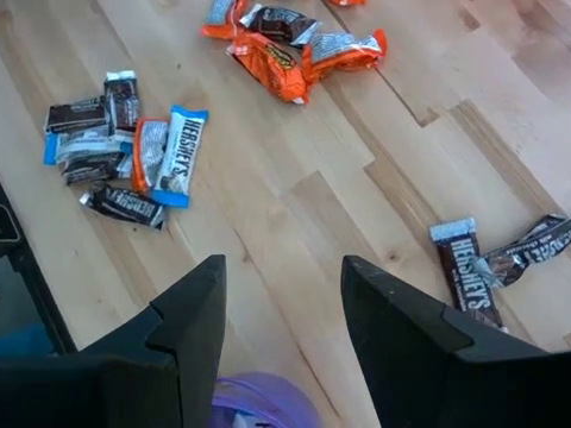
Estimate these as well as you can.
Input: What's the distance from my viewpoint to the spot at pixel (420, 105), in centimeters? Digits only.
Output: 32.4
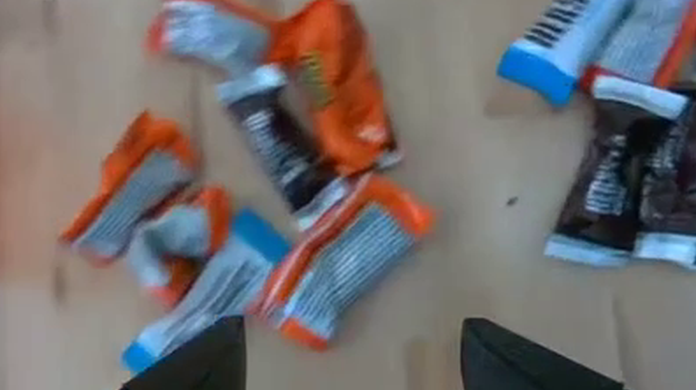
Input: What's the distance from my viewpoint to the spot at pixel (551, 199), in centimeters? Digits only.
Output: 24.7
